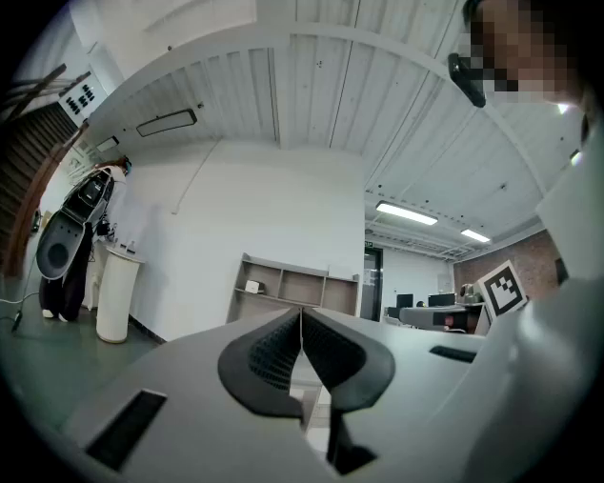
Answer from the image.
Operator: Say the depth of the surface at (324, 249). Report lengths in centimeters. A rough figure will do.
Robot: The depth is 122 centimeters.
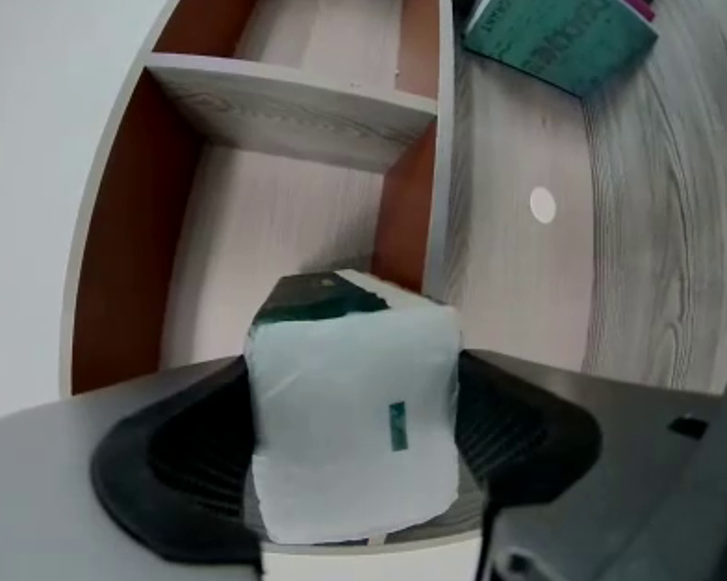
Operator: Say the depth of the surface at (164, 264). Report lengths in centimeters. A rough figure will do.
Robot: The depth is 23 centimeters.
